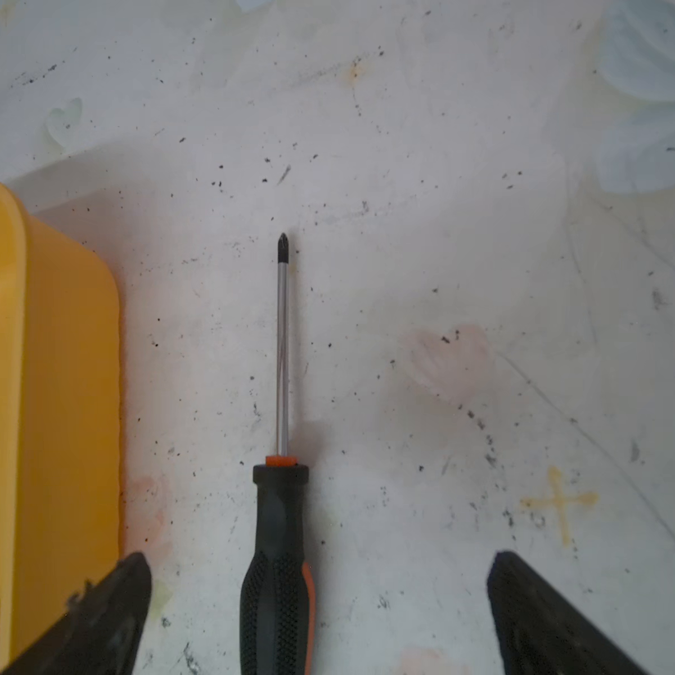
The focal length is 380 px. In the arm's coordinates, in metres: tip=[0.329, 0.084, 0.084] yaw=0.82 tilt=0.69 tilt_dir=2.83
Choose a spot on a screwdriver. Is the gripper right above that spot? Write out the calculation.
Screwdriver: pixel (276, 589)
Spot straight below the gripper: (381, 497)
Offset right in the picture: about -0.036 m
Offset up in the picture: about -0.029 m
Picture right, in the arm's axes = (cos(yaw), sin(yaw)) = (cos(0.82), sin(0.82)) = (0.682, 0.731)
Picture up, in the arm's axes = (-sin(yaw), cos(yaw)) = (-0.731, 0.682)
Move = offset right * picture right + offset up * picture up = -0.036 * (0.682, 0.731) + (-0.029) * (-0.731, 0.682) = (-0.003, -0.046) m
Goal = tip + move = (0.329, 0.084) + (-0.003, -0.046) = (0.326, 0.038) m
Distance to move = sqrt((-0.003)^2 + (-0.046)^2) = 0.046 m
Lined up (within 0.02 m)? 0.046 >= 0.02, so no
